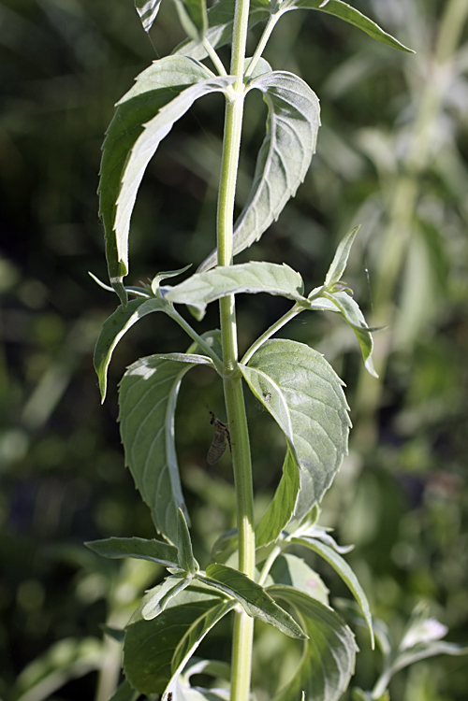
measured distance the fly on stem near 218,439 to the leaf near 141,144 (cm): 7
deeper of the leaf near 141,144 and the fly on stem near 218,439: fly on stem
